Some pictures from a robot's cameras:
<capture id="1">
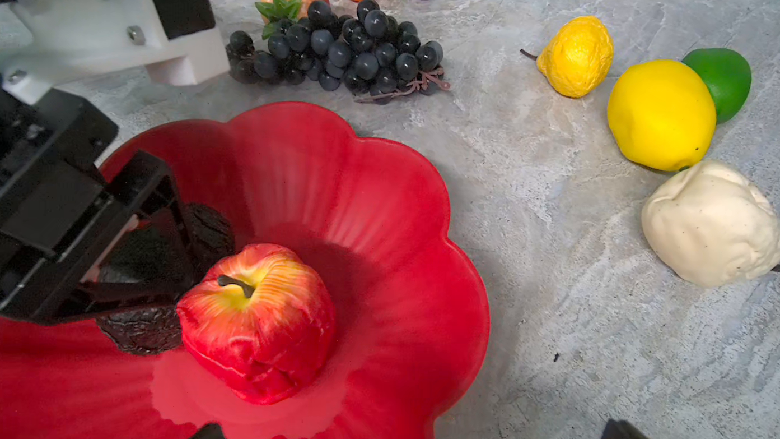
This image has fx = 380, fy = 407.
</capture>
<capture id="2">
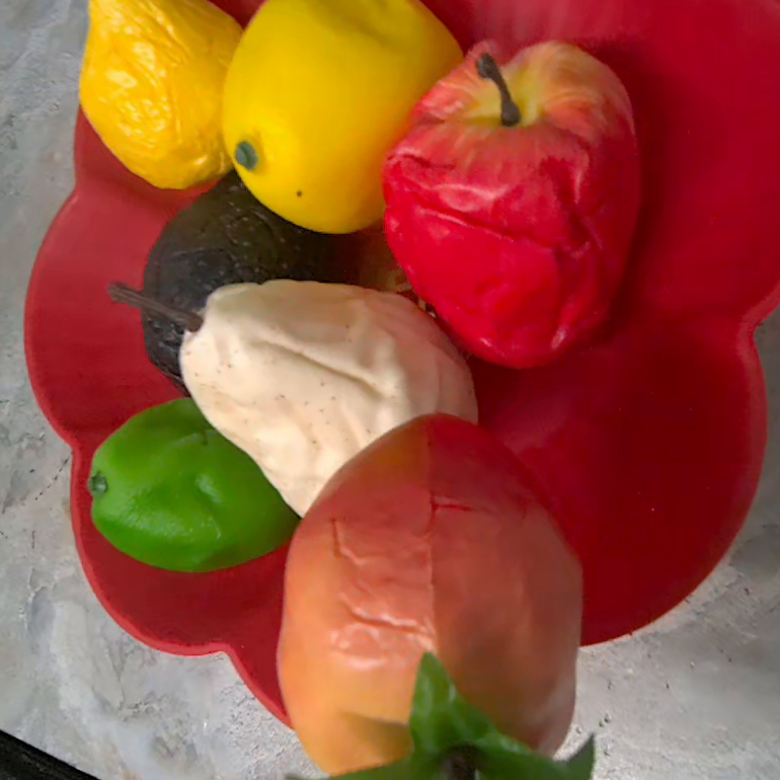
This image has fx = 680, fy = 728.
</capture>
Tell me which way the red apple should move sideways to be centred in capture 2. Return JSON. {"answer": "left"}
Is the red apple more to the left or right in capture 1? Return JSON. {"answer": "left"}
